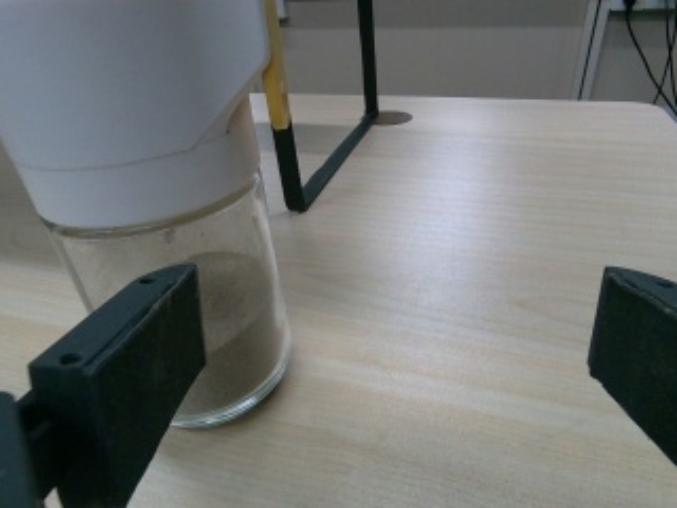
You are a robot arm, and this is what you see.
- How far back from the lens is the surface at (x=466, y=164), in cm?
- 30.2 centimeters
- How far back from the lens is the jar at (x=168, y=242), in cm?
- 10.8 centimeters
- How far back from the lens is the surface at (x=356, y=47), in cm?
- 139.7 centimeters
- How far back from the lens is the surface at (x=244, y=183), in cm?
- 11.6 centimeters
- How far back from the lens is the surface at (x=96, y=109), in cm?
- 8.9 centimeters
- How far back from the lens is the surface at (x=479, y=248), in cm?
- 21.8 centimeters
